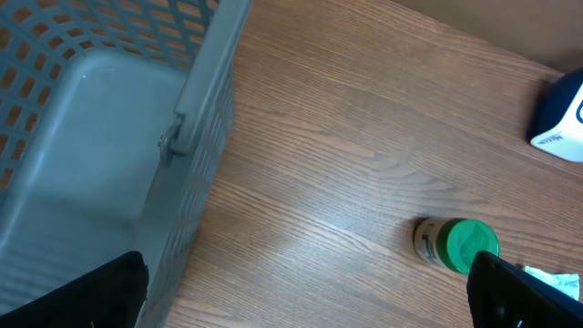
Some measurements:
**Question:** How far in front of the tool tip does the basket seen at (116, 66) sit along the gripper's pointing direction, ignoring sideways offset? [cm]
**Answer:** 37.0

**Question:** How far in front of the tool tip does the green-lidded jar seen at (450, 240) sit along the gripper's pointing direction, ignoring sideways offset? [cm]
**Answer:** 15.7

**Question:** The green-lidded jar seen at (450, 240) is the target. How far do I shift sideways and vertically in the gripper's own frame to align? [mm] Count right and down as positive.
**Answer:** (156, 122)

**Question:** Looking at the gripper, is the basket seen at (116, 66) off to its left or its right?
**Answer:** left

